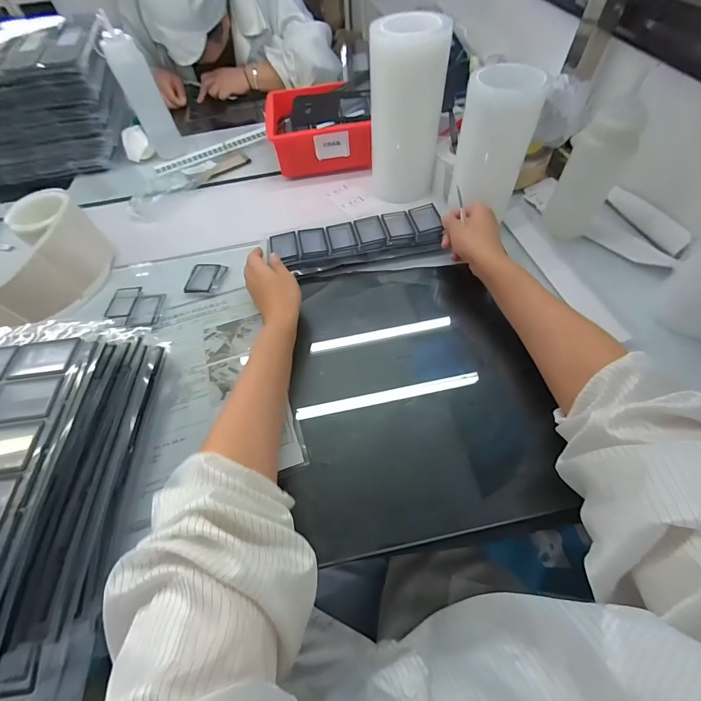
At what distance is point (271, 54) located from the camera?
822 millimetres

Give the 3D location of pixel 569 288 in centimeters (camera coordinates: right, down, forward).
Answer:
(30.6, -8.6, 45.9)

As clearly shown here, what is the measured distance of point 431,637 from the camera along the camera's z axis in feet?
1.034

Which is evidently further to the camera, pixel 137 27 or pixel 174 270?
pixel 137 27

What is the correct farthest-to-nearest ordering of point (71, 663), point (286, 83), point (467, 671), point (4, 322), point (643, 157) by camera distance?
point (286, 83)
point (643, 157)
point (4, 322)
point (71, 663)
point (467, 671)

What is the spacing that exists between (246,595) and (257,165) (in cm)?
77.6

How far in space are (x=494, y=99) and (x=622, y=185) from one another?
11.12 inches

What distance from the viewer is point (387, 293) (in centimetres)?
50.5

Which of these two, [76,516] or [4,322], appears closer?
[76,516]

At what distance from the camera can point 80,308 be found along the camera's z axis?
20.29 inches

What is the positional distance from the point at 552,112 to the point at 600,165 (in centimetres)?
12.1

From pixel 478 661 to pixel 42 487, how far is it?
14.71 inches

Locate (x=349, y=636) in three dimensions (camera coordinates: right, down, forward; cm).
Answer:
(-0.2, 33.4, 38.4)

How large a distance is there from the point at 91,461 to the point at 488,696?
37.7 centimetres

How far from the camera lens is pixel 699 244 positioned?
0.412 m

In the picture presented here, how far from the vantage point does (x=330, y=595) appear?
0.431 m

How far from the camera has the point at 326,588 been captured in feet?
1.430

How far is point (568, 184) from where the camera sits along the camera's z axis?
0.496 metres

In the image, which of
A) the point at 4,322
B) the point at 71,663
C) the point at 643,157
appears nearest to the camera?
the point at 71,663

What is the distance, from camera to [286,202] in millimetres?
686

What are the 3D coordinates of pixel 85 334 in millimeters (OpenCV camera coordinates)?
(-281, -17, 349)

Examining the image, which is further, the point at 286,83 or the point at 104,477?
the point at 286,83

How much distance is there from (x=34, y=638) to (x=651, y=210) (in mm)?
846
